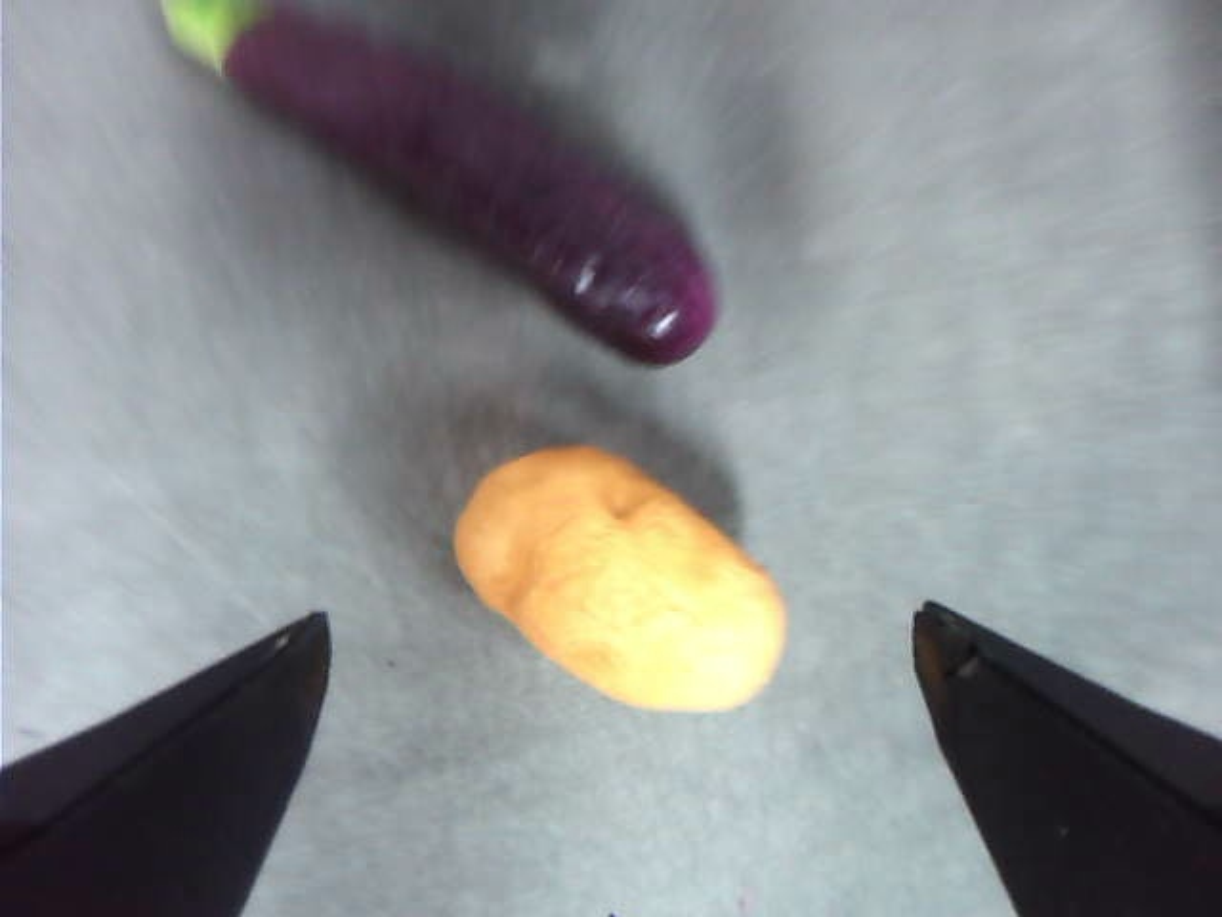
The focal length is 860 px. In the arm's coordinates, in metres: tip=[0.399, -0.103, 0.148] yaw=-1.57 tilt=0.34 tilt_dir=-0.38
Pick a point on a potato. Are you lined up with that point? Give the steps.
Potato: pixel (623, 579)
Going straight down, the gripper lands at: (582, 556)
Gap right in the picture: about 0.010 m
Gap up in the picture: about -0.006 m
Picture right, in the arm's axes = (cos(yaw), sin(yaw)) = (cos(-1.57), sin(-1.57)) = (0.001, -1.000)
Picture up, in the arm's axes = (-sin(yaw), cos(yaw)) = (1.000, 0.001)
Move = gap right * picture right + gap up * picture up = 0.010 * (0.001, -1.000) + (-0.006) * (1.000, 0.001) = (-0.006, -0.010) m
Goal = tip + move = (0.399, -0.103) + (-0.006, -0.010) = (0.393, -0.113) m
Distance to move = sqrt((-0.006)^2 + (-0.010)^2) = 0.012 m
Lined up (within 0.02 m)? 0.012 < 0.02, so yes
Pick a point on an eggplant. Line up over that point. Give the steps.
Eggplant: pixel (480, 170)
Going straight down, the gripper lands at: (582, 556)
Gap right in the picture: about -0.025 m
Gap up in the picture: about 0.098 m
Picture right, in the arm's axes = (cos(yaw), sin(yaw)) = (cos(-1.57), sin(-1.57)) = (0.001, -1.000)
Picture up, in the arm's axes = (-sin(yaw), cos(yaw)) = (1.000, 0.001)
Move = gap right * picture right + gap up * picture up = -0.025 * (0.001, -1.000) + 0.098 * (1.000, 0.001) = (0.098, 0.025) m
Goal = tip + move = (0.399, -0.103) + (0.098, 0.025) = (0.497, -0.078) m
Distance to move = sqrt(0.098^2 + 0.025^2) = 0.101 m
Lined up already (within 0.02 m)? 0.101 >= 0.02, so no
